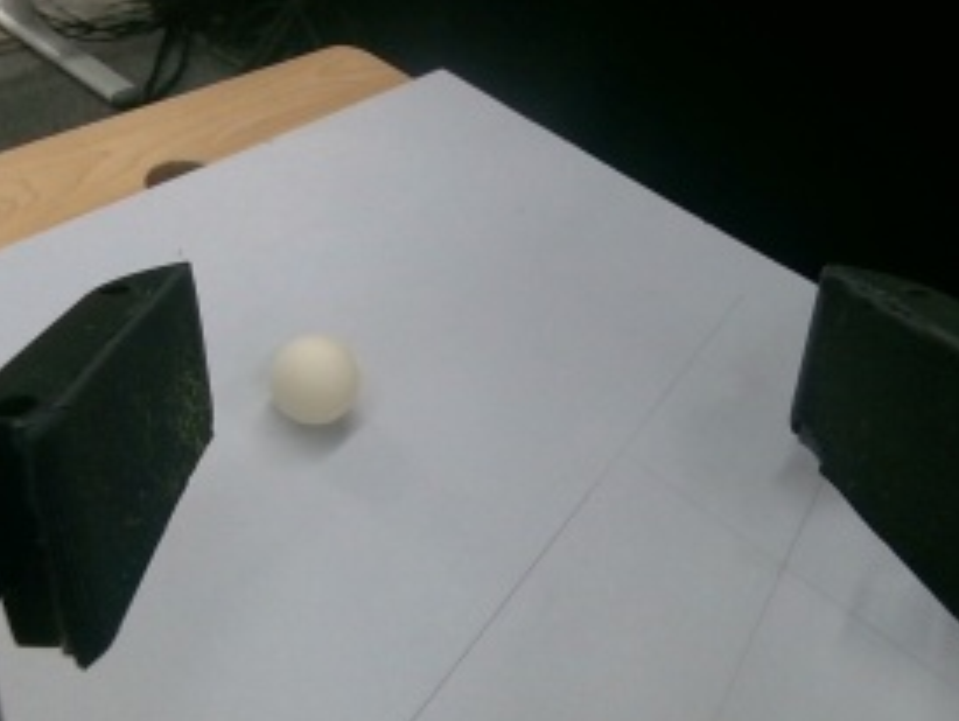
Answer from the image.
(1) Judging by the image, how wide do you think the white table tennis ball is, in m?
Solution: about 0.038 meters
